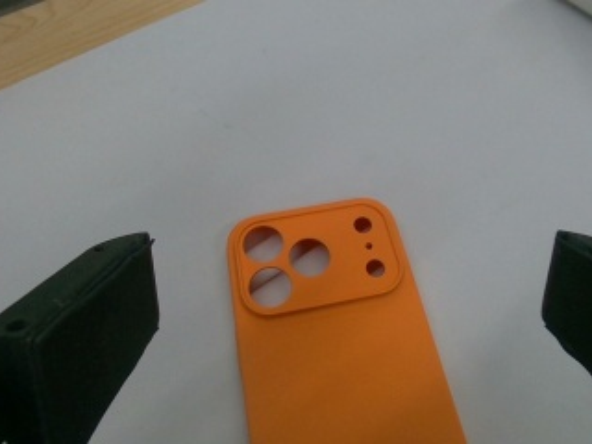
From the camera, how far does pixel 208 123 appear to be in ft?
0.712

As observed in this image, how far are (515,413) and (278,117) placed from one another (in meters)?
0.174

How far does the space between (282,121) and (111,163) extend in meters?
0.090

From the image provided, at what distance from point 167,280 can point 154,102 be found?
0.105 metres

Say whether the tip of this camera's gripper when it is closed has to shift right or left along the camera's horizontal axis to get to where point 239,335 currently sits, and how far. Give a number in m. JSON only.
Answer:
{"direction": "left", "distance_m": 0.035}

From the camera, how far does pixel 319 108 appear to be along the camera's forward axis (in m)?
0.220

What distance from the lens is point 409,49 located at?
23.9 cm

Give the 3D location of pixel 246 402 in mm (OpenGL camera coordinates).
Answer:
(-18, -66, -147)

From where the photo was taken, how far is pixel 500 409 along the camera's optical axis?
153mm

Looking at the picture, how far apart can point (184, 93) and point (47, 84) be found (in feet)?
0.260

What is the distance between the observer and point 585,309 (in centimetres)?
7.6

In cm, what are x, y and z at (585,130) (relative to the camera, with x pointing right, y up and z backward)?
(15.6, 4.9, -21.0)

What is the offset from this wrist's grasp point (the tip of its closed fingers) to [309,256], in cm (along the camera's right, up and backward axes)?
(-0.7, -0.8, -6.4)

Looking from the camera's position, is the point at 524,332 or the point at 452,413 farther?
the point at 524,332

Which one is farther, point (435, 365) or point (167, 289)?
point (167, 289)

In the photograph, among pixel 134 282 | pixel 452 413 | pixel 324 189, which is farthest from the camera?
pixel 324 189

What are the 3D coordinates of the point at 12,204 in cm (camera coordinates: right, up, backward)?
(-13.8, 0.9, -19.7)

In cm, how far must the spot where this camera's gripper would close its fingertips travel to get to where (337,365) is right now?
6.0

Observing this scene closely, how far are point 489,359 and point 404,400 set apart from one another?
0.142 feet

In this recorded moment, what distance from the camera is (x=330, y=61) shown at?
9.27 inches

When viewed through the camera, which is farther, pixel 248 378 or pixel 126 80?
pixel 126 80

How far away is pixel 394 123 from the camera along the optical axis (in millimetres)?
215

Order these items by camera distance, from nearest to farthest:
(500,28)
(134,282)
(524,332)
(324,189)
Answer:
(134,282) → (524,332) → (324,189) → (500,28)

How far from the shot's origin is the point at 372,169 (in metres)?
0.202

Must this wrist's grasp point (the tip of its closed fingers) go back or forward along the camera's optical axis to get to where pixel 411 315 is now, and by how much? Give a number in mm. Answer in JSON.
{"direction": "forward", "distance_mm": 45}

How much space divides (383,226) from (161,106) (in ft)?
0.455

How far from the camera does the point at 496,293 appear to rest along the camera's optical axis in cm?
17.3
